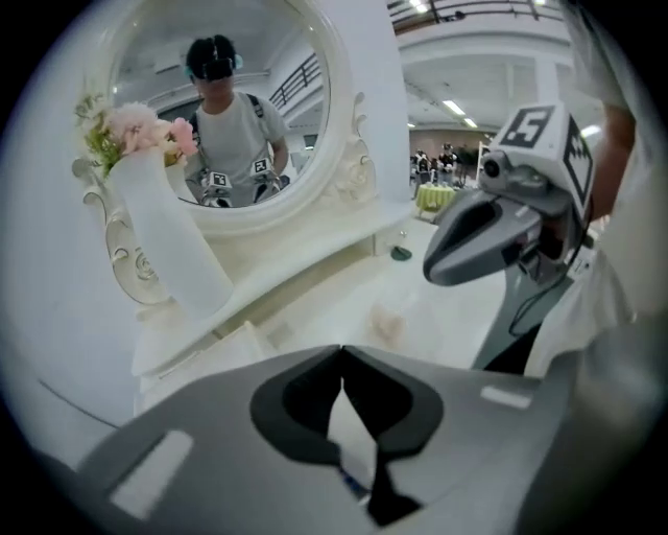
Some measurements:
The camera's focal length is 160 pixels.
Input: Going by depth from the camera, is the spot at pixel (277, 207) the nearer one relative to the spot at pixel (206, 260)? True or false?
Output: false
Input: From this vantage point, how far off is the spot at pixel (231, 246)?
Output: 27.5 centimetres
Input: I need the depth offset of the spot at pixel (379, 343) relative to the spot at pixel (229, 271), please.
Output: -4.9 centimetres
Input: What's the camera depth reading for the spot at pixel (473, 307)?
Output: 24.2 centimetres
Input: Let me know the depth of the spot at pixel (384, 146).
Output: 47.0 centimetres
